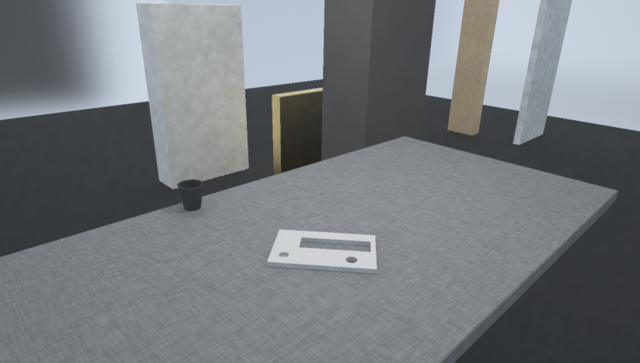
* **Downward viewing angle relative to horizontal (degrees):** 22
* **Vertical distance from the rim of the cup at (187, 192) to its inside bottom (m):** 0.05
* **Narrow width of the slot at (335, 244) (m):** 0.04
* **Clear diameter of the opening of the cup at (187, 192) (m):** 0.05
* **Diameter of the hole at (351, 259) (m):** 0.02
